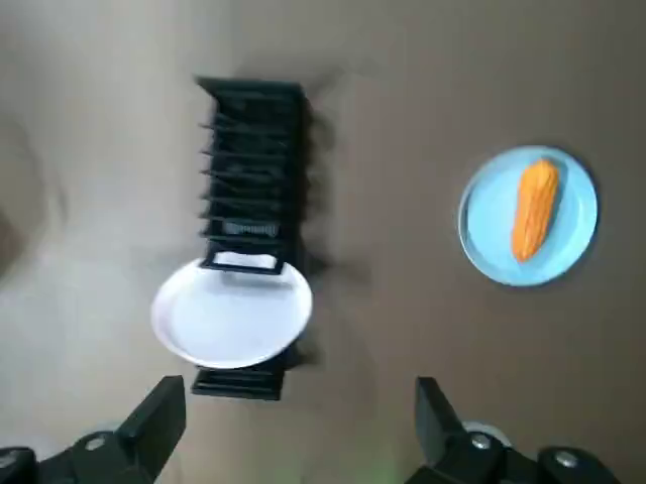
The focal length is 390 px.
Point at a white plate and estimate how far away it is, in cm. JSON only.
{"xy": [220, 320], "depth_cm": 47.3}
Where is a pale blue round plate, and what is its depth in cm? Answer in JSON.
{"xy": [488, 204], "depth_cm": 53.3}
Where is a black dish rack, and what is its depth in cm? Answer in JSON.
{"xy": [254, 197], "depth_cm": 50.5}
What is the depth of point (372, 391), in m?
0.59
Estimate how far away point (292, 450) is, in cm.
61.5
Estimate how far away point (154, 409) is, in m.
0.12
